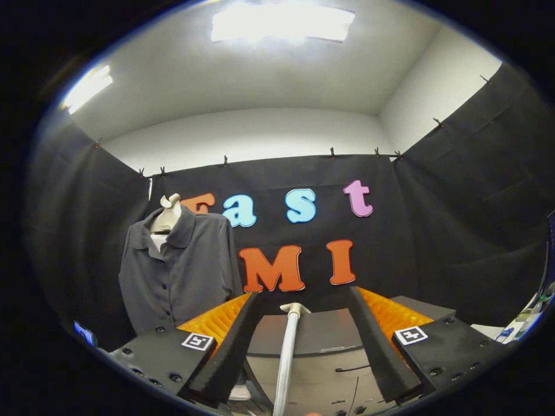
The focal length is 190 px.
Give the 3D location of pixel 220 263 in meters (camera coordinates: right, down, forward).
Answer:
(-0.161, 0.173, 0.487)

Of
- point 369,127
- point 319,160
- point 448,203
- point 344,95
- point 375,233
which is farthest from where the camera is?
point 369,127

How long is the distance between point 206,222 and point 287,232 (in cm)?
73.6

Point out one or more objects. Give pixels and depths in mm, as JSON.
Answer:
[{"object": "dark grey button-up shirt", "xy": [182, 271], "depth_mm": 461}, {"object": "pale mannequin bust", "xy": [167, 215], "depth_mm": 572}]

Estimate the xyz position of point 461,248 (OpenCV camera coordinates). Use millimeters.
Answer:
(1073, 264, 690)

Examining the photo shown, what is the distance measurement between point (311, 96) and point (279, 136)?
0.80 metres

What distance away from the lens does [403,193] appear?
4.305 ft

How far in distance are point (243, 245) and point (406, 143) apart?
205.6 centimetres

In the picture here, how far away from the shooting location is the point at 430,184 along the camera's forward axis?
1.01 meters

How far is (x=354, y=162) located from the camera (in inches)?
56.88

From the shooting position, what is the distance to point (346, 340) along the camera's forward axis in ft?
1.08

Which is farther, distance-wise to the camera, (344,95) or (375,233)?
(344,95)

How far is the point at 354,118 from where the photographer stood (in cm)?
228.1

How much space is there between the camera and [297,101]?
86.11 inches

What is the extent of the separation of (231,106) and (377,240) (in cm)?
256.9

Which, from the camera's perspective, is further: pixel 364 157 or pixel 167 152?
pixel 167 152

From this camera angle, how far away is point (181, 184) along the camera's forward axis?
1.39 metres

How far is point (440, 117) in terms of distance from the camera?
1.03 m
